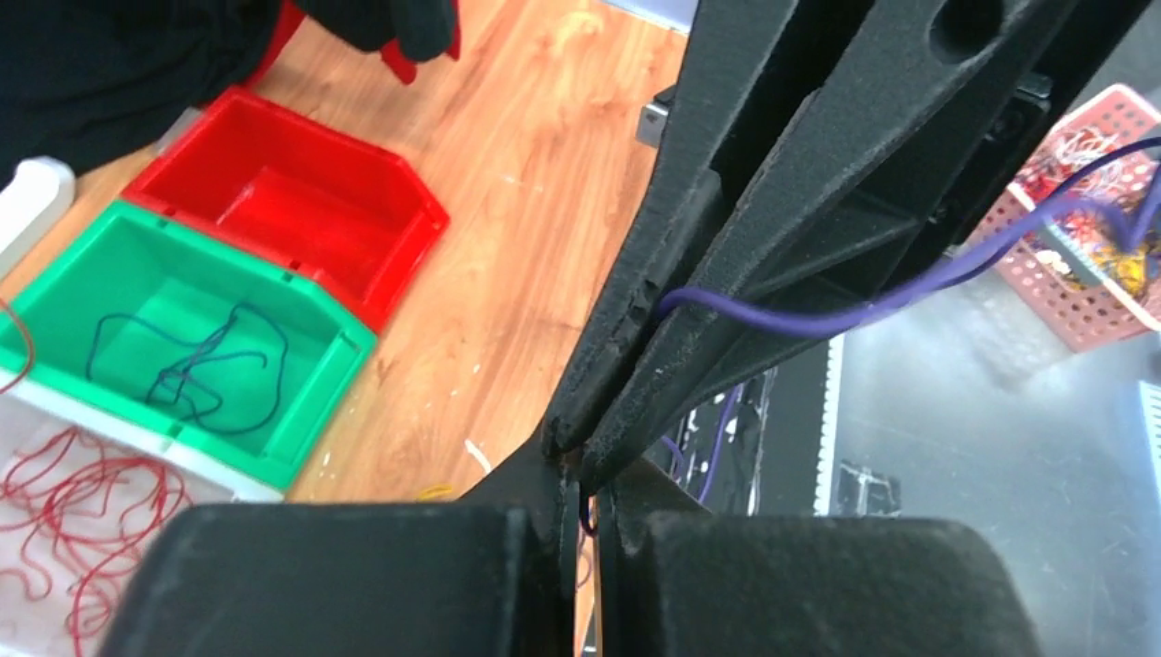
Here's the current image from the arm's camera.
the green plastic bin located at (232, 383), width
12 centimetres
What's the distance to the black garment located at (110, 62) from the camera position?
46 centimetres
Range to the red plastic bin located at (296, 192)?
49 centimetres
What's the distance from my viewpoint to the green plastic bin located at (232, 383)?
42 centimetres
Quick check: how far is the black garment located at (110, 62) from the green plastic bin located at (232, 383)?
28 centimetres
